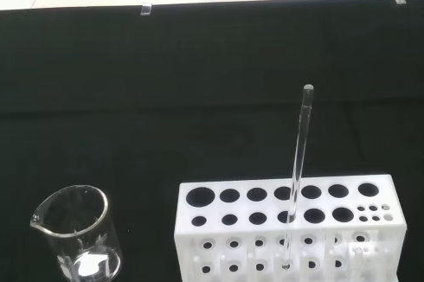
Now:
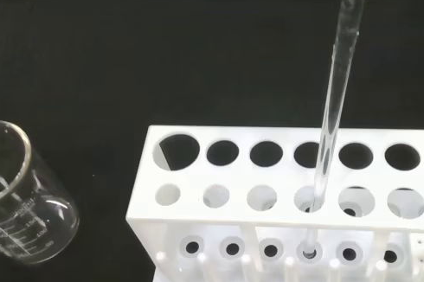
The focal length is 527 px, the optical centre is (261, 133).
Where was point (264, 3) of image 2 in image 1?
[236, 114]
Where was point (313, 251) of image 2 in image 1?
[288, 264]
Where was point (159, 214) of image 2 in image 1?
[195, 231]
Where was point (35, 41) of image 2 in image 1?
[71, 146]
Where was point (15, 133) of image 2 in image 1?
[93, 192]
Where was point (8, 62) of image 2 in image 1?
[52, 161]
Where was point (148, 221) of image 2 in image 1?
[188, 237]
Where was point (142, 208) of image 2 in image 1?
[184, 228]
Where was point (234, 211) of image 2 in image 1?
[241, 226]
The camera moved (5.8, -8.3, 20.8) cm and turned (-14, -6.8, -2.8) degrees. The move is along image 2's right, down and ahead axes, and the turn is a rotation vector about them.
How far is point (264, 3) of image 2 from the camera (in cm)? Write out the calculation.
Match in image 1: (236, 114)
Lens distortion: small
With the camera's turn undone = (236, 114) rotated by (14, 6.8, 2.8) degrees = (303, -19)
Parallax in x = 303 − 264 = 39 px
Pixels from centre = 303 − 261 = 42 px
Depth = (focal length × move right − pixels from centre × move ahead) ÷ parallax = (527 × 5.8 − 42 × 20.8) ÷ 39 = (3056.6 − 873.6) ÷ 39 = 2183 ÷ 39 = 56.0 cm
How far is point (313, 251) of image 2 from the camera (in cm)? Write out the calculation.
Match in image 1: (288, 264)
Lens distortion: small
With the camera's turn undone = (288, 264) rotated by (14, 6.8, 2.8) degrees = (347, 136)
Parallax in y = 136 − 251 = -115 px
Pixels from centre = 136 − 133 = 3 px
Depth = (focal length × move down − pixels from centre × move ahead) ÷ parallax = (527 × (-8.3) − 3 × 20.8) ÷ (-115) = (-4374.1 − 62.4) ÷ (-115) = -4436.5 ÷ (-115) = 38.6 cm
